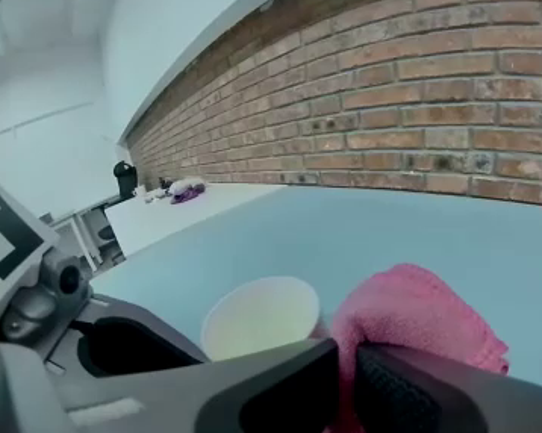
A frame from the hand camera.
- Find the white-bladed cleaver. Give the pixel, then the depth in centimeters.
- I can't find the white-bladed cleaver in this picture.
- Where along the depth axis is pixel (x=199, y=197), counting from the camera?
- approx. 108.2 cm
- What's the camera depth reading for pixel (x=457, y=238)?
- approx. 28.3 cm
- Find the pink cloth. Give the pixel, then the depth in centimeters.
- (x=415, y=317), 8.0 cm
